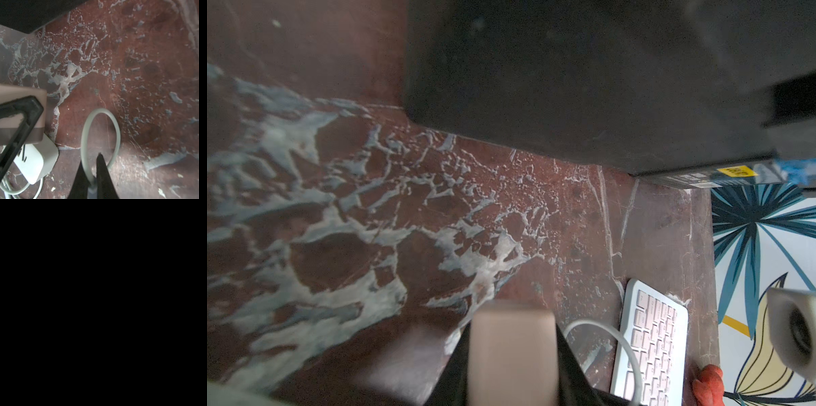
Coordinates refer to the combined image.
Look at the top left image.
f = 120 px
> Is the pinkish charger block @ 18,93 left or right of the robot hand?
Left
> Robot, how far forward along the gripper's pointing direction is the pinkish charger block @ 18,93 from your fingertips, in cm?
2.1cm
